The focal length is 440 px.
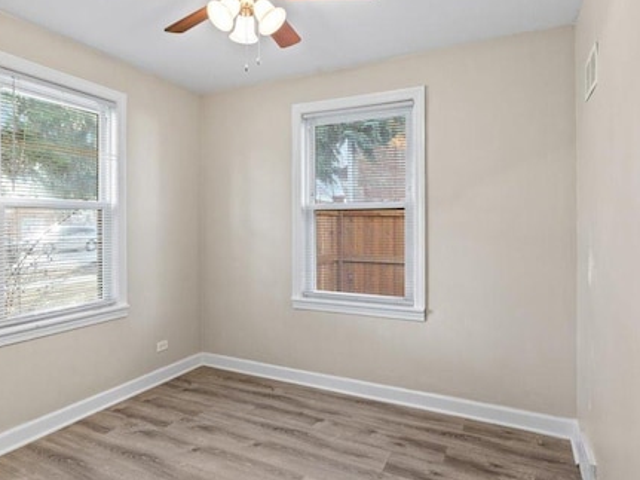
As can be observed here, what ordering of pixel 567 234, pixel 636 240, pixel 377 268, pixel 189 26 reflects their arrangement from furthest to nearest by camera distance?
pixel 377 268, pixel 567 234, pixel 189 26, pixel 636 240

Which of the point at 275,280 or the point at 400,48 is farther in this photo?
the point at 275,280

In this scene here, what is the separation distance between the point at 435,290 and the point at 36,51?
10.3ft

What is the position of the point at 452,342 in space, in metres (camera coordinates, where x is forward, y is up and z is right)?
(3.28, -0.72, 0.91)

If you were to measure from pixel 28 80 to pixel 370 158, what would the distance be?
2.46 meters

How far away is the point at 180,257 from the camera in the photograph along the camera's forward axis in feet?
12.7

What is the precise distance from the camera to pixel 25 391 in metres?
2.55

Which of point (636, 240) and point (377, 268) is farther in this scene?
point (377, 268)

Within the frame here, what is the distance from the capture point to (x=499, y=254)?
3.13 m

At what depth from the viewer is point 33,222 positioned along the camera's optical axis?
8.59ft

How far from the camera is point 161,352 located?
12.0 feet

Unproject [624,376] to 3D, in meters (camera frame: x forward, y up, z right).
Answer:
(1.74, -0.49, 1.07)

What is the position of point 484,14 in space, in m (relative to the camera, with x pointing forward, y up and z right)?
(2.73, 1.34, 0.96)

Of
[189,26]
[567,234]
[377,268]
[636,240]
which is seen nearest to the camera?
[636,240]

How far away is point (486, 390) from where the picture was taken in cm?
320

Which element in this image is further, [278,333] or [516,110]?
[278,333]

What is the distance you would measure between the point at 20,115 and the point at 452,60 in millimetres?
2905

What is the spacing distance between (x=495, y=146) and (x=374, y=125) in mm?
882

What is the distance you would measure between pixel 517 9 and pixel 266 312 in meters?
2.81

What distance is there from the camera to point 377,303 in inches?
139

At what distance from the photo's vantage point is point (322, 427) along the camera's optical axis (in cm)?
299

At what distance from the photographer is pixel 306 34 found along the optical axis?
2.88 meters

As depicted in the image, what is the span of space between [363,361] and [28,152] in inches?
111
